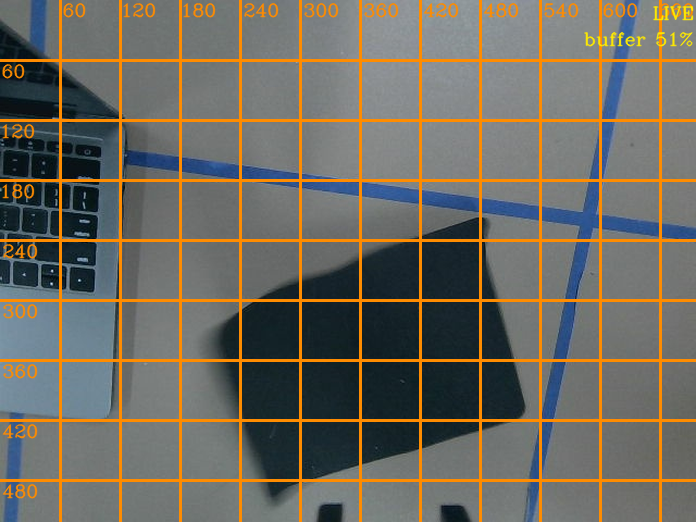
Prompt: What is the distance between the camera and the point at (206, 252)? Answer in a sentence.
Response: From the look of it, the point at (206, 252) is 35.4 cm from the camera.

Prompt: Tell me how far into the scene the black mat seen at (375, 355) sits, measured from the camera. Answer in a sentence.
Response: Seen from the camera, the black mat seen at (375, 355) lies at a depth of 36.7 cm.

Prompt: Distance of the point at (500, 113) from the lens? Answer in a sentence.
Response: The image puts the point at (500, 113) at a depth of 34.7 cm.

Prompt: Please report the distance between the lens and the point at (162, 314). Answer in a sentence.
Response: The point at (162, 314) has a depth from the camera of 35.9 cm.

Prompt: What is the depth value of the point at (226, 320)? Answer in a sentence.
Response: From the look of it, the point at (226, 320) is 36.1 cm from the camera.

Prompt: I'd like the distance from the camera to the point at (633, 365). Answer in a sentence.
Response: From where the picture was taken, the point at (633, 365) is about 37.5 cm away.

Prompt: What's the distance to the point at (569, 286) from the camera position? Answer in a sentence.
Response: From the lens, the point at (569, 286) is about 36.5 cm away.

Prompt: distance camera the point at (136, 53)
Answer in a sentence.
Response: From the viewpoint of this photo, the point at (136, 53) is 33.5 cm away.

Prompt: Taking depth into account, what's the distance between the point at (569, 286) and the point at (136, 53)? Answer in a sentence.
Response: The actual distance between the point at (569, 286) and the point at (136, 53) is close to 34.2 cm.

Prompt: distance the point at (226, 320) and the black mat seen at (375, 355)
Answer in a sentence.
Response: Going straight from the point at (226, 320) to the black mat seen at (375, 355) covers 11.1 cm.

